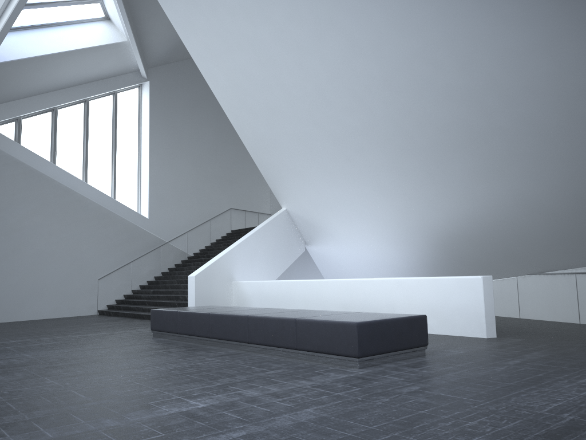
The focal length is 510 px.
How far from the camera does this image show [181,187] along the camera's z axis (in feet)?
73.8

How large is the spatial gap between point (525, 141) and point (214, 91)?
360 inches

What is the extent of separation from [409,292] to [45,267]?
1257 centimetres

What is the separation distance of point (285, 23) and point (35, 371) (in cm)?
812

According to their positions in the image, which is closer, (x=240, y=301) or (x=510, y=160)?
(x=510, y=160)

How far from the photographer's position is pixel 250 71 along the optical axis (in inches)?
517

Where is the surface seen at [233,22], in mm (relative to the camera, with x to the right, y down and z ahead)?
(-1406, -4649, 11932)

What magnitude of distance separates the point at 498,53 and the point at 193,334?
708 cm

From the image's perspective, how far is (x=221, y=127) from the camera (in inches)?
990

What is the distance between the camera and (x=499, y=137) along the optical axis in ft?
31.6

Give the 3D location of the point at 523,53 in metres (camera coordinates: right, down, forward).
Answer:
(3.61, -2.60, 7.94)

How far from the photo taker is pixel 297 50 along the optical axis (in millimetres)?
11287

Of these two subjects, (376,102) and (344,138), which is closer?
(376,102)

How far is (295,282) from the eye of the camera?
509 inches

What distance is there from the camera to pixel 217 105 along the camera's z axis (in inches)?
986

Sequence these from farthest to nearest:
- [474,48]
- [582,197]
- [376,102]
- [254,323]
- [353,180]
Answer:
1. [353,180]
2. [376,102]
3. [582,197]
4. [474,48]
5. [254,323]

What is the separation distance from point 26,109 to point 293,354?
46.8ft

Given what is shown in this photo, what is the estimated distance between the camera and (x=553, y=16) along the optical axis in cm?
721

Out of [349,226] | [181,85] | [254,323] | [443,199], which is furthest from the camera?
[181,85]

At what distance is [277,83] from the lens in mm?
12794

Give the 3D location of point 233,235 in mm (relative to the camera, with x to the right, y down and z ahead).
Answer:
(-2789, 734, 23669)

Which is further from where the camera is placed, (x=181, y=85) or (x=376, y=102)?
(x=181, y=85)

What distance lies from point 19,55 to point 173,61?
27.3 feet
